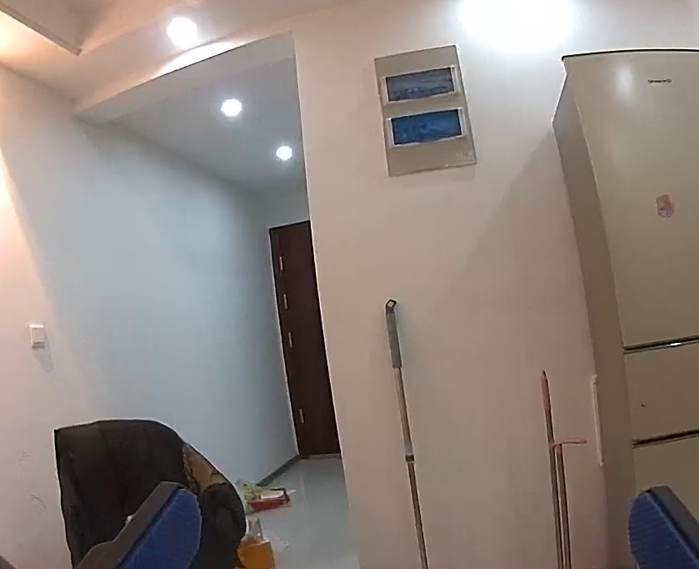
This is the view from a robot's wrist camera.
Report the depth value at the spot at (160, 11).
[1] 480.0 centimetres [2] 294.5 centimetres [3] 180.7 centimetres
3
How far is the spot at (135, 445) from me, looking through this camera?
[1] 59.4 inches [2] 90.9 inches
1
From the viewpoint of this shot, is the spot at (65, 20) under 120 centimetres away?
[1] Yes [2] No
2
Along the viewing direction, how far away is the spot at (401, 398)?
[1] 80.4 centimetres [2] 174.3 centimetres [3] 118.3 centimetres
2
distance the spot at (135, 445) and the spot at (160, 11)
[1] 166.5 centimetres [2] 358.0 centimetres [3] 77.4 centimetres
1
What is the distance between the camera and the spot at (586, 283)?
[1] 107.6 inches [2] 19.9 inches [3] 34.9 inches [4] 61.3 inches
4
